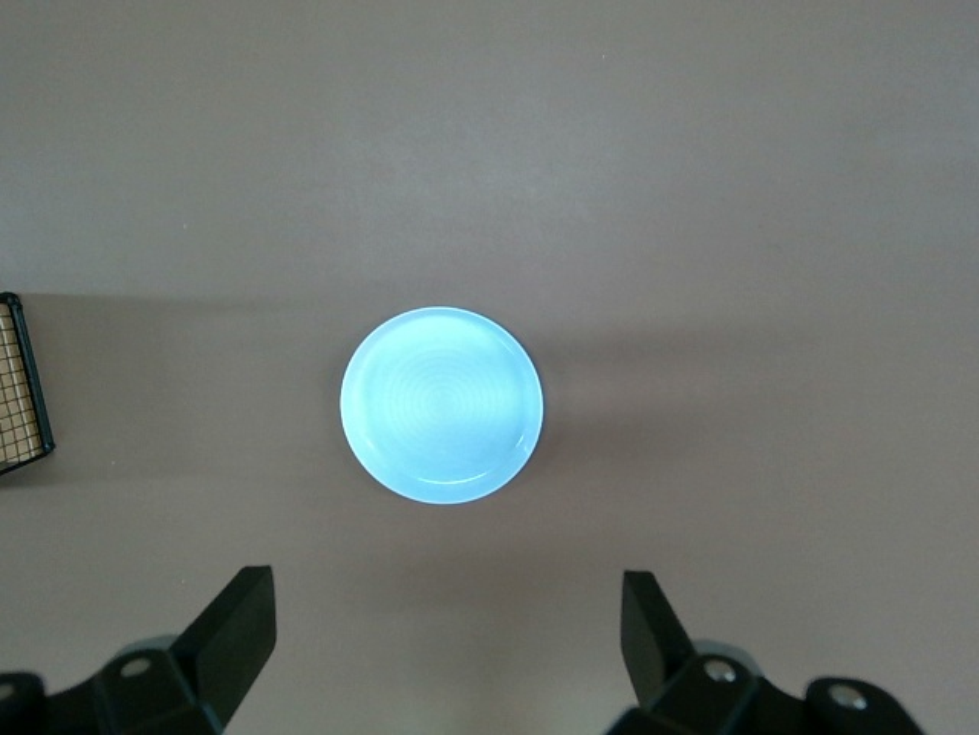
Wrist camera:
The plate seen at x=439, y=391 — left of the gripper or not?
yep
Ignoring left-right and up-down, how far ahead of the fingers along the gripper's pointing direction is the plate?
15 in
